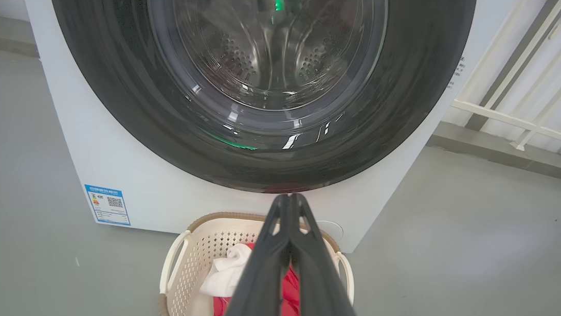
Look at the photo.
[request] How far are pixel (379, 123) and pixel (516, 84) from each other?
A. 2.851 m
B. 9.678 m
C. 1.547 m
D. 5.252 m
[reply] C.
[request] I'd like the distance from the camera to pixel (73, 85).
A. 0.383 m
B. 0.144 m
C. 0.088 m
D. 0.235 m
[reply] A.
[request] I'd like the distance from the camera to pixel (145, 70).
A. 0.200 m
B. 0.361 m
[reply] B.
[request] Is pixel (157, 268) more in the foreground than pixel (157, 50)?
A. Yes
B. No
[reply] B.
[request] Could you estimate how far pixel (84, 213) is from the camera?
A. 0.573 m
B. 0.877 m
[reply] A.
[request] Distance between pixel (157, 50) and pixel (84, 213) please
A. 0.256 m
B. 1.327 m
C. 0.443 m
D. 0.766 m
[reply] C.
[request] Between pixel (379, 123) and pixel (516, 84), what's closest to the camera?
A. pixel (516, 84)
B. pixel (379, 123)
[reply] B.
